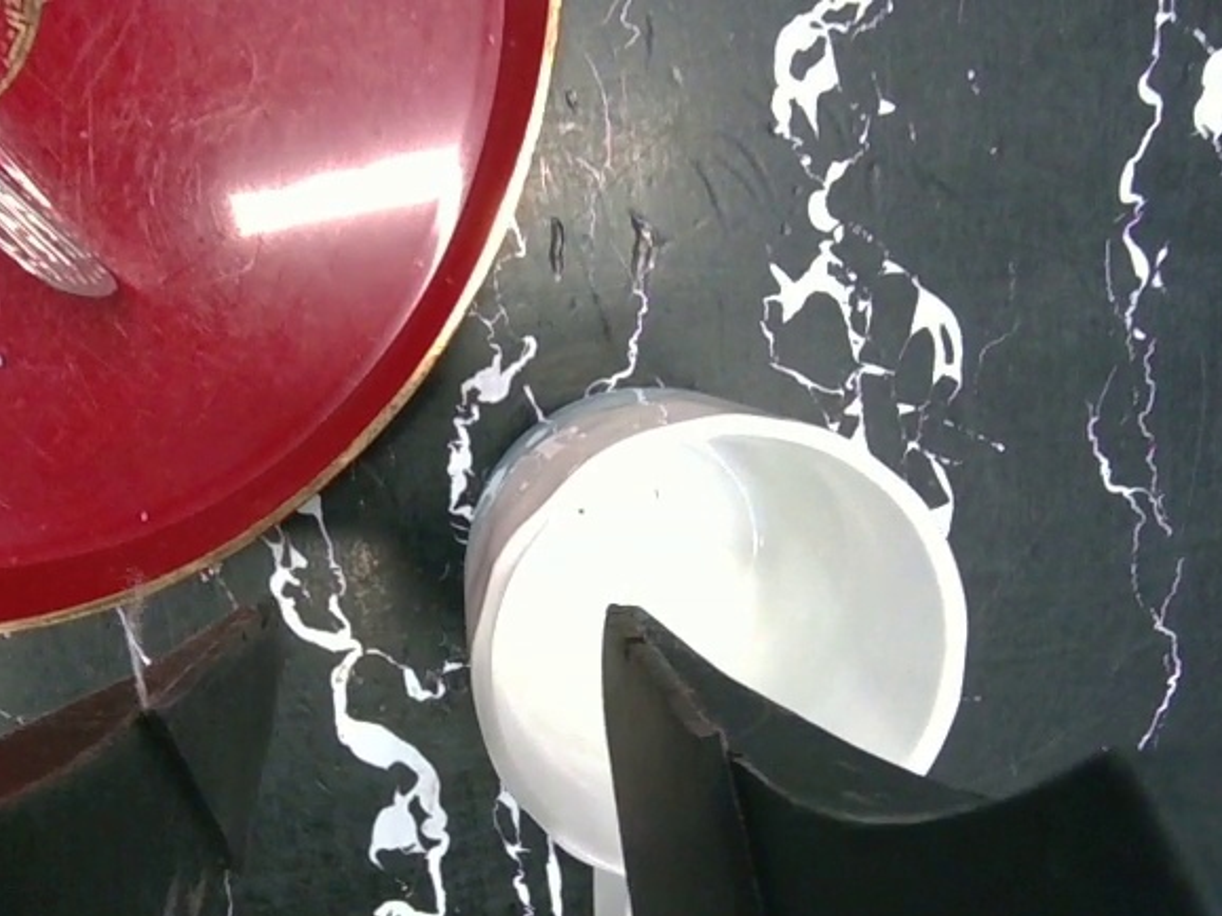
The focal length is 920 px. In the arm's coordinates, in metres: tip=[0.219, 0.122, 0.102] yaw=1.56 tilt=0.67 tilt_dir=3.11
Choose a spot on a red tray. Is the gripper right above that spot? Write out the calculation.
Red tray: pixel (273, 146)
Where the gripper would land: (444, 512)
Error right in the picture ≈ -0.040 m
Error up in the picture ≈ 0.091 m
Picture right, in the arm's axes = (cos(yaw), sin(yaw)) = (cos(1.56), sin(1.56)) = (0.011, 1.000)
Picture up, in the arm's axes = (-sin(yaw), cos(yaw)) = (-1.000, 0.011)
Move = error right × picture right + error up × picture up = -0.040 × (0.011, 1.000) + 0.091 × (-1.000, 0.011) = (-0.091, -0.039) m
Target = tip + move = (0.219, 0.122) + (-0.091, -0.039) = (0.128, 0.083) m
Length of the move = √((-0.091)² + (-0.039)²) = 0.099 m
Lined up (within 0.02 m)? 0.099 ≥ 0.02, so no
